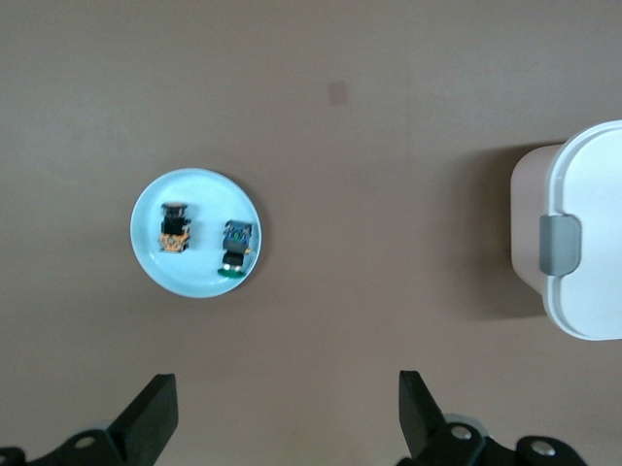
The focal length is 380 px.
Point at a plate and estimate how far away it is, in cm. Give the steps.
Location: (217, 201)
Opposite edges: (130, 233), (260, 233)
Apparent span = 260 - 130 = 130 px
Real span ~ 18.5 cm
Distance = focal length * real span / apparent span = 380 * 18.5 / 130 = 54.1 cm
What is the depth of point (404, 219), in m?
0.54
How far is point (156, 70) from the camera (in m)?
0.50
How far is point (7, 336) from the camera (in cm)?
58.2
